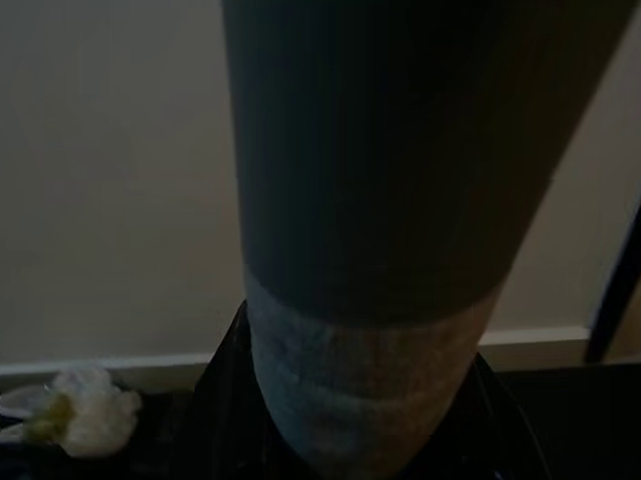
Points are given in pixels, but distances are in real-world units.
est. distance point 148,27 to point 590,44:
17.6 in
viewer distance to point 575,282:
27.0 in
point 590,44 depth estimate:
1.8 in
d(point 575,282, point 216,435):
27.8 in
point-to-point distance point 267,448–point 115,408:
32.6 in
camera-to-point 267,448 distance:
2.5 in
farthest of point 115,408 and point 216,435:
point 115,408
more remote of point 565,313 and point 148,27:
point 565,313
